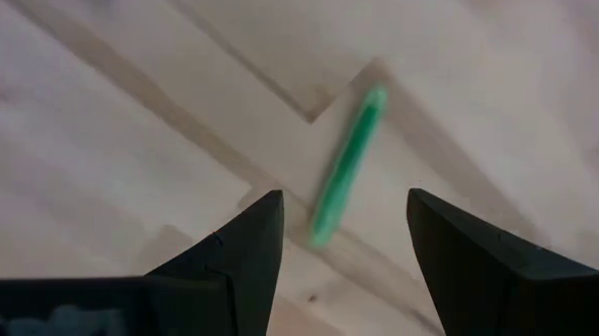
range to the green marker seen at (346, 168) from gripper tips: 5.7 cm
